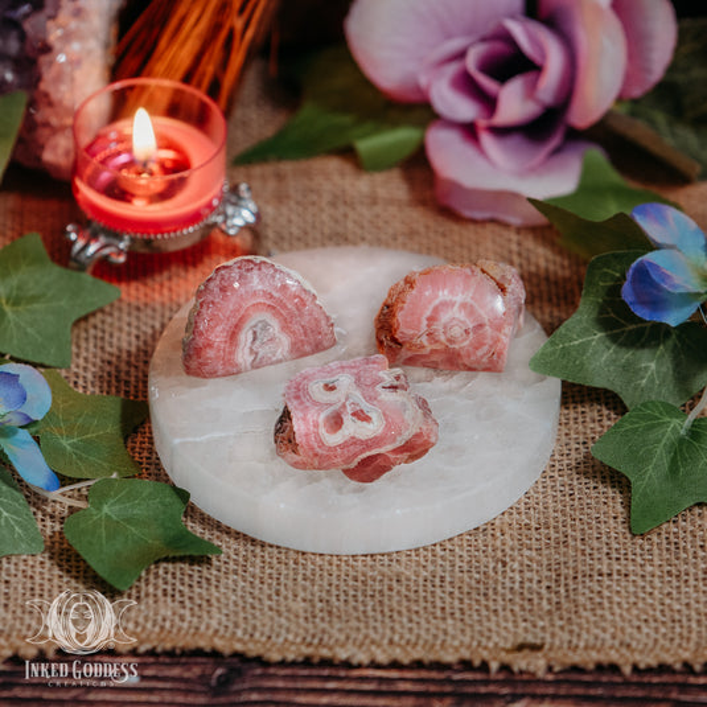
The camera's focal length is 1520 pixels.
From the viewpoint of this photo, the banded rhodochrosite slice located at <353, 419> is 347 millimetres away.
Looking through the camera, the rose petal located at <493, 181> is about 424 millimetres away.
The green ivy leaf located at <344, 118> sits 461 millimetres from the camera.
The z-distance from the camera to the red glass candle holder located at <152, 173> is 406 millimetres.
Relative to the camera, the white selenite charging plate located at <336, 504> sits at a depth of 348 millimetres.
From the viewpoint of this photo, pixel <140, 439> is 380 millimetres away.
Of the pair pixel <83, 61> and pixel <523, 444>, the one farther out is pixel <83, 61>.
